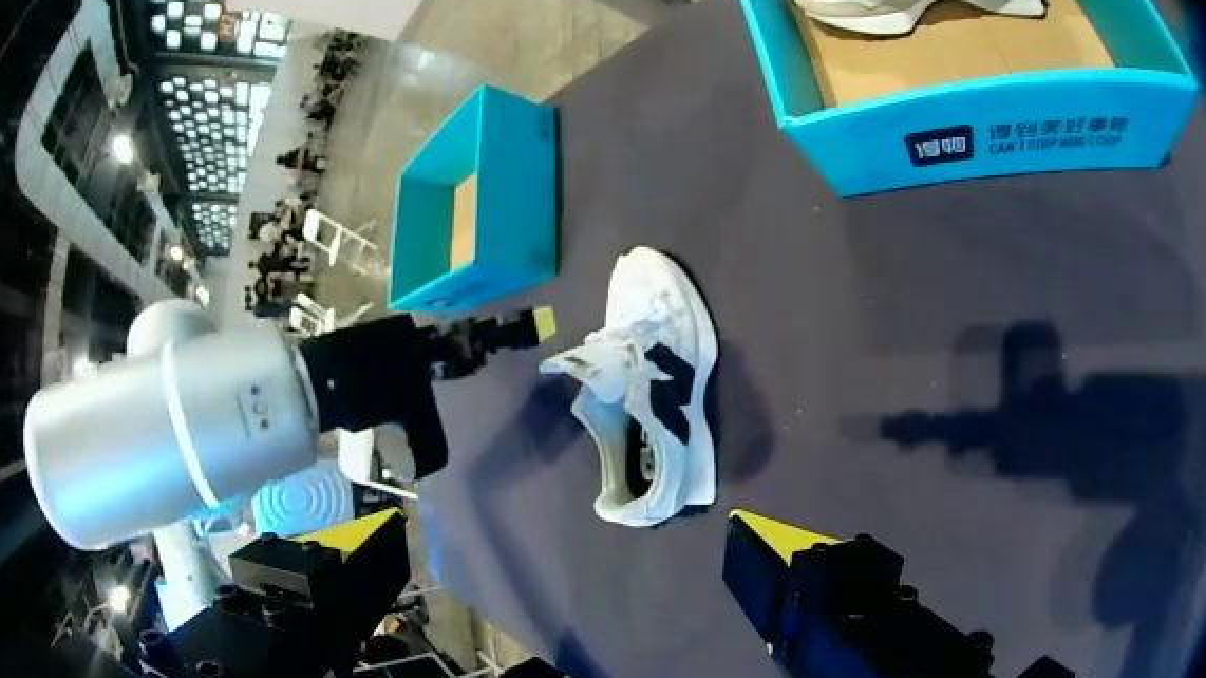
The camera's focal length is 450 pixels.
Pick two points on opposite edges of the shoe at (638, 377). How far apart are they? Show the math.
Physical size ≈ 22.4 cm
Endpoints: (608, 301), (690, 507)
Size in the image = sqrt((690 - 608)^2 + (507 - 301)^2) = 222 px
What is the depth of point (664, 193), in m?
0.495
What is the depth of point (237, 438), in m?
0.179
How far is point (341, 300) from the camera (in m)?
5.070
